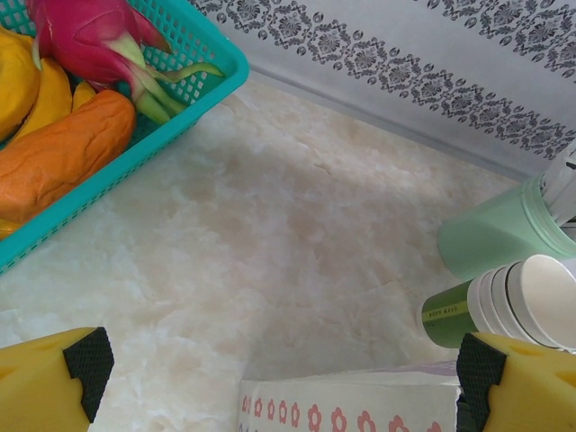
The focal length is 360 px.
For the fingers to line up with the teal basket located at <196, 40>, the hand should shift 9.7 cm left.
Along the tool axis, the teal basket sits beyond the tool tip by 35.9 cm.
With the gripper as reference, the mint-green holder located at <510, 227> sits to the right.
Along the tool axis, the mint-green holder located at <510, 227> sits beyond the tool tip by 30.0 cm.
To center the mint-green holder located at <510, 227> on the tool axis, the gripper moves 26.7 cm right and 11.8 cm down.
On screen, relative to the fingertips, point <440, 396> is lower.
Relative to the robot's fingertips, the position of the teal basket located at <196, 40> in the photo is higher.
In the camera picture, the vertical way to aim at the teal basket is up.
